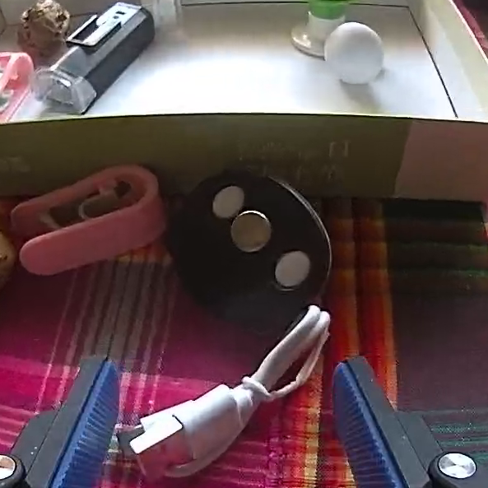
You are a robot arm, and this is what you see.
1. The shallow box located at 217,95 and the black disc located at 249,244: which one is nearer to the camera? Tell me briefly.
The black disc, I think.
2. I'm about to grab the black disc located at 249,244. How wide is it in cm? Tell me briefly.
Somewhere near 4.6 centimeters.
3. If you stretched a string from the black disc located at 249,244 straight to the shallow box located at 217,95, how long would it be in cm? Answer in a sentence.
My estimate is 9.4 centimeters.
